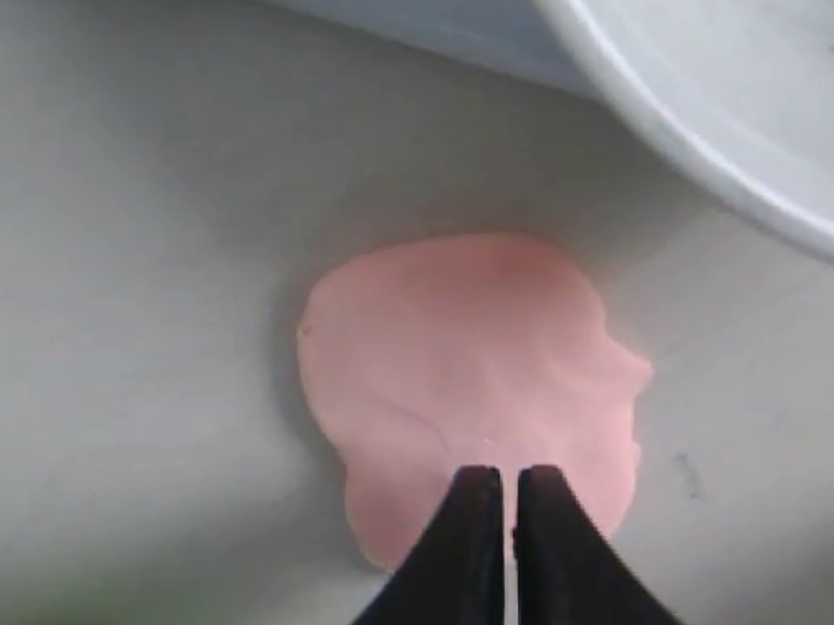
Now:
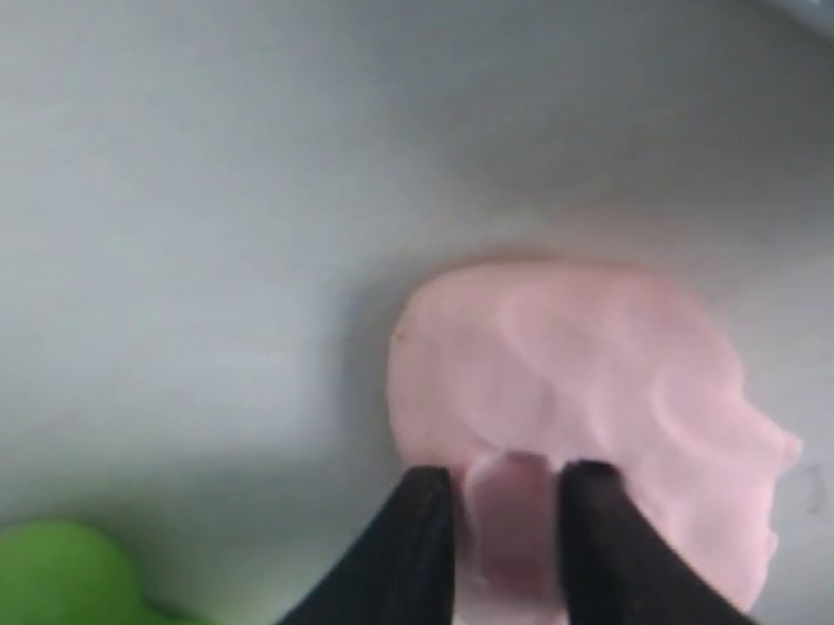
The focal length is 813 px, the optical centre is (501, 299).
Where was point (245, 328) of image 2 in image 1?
[139, 444]
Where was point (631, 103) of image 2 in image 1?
[423, 175]
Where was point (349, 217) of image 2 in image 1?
[205, 326]
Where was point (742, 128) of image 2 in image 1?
[524, 176]
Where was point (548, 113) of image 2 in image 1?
[354, 199]
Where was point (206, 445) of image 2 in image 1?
[131, 557]
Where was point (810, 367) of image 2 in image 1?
[648, 368]
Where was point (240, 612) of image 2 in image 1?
out of view
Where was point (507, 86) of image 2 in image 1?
[312, 184]
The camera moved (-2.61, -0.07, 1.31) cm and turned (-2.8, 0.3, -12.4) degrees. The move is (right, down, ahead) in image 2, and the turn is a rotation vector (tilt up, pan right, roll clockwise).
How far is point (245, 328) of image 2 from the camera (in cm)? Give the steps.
Match in image 1: (139, 444)
Lens distortion: small
Corrected for the turn = (139, 444) rotated by (2.8, -0.3, 12.4) degrees = (117, 323)
Parallax in x = 117 - 245 = -128 px
Pixels from centre = 117 - 501 = -384 px
Depth = (focal length * move right - pixels from centre * move ahead) / parallax = (813 * (-2.61) - (-384) * 1.31) / (-128) = (-2121.93 - (-503.04)) / (-128) = -1618.89 / (-128) = 12.6 cm
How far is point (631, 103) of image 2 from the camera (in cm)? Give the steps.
Match in image 1: (423, 175)
Lens distortion: small
Corrected for the turn = (423, 175) rotated by (2.8, -0.3, 12.4) degrees = (451, 120)
Parallax in x = 451 - 631 = -180 px
Pixels from centre = 451 - 501 = -50 px
Depth = (focal length * move right - pixels from centre * move ahead) / parallax = (813 * (-2.61) - (-50) * 1.31) / (-180) = (-2121.93 - (-65.5)) / (-180) = -2056.43 / (-180) = 11.4 cm
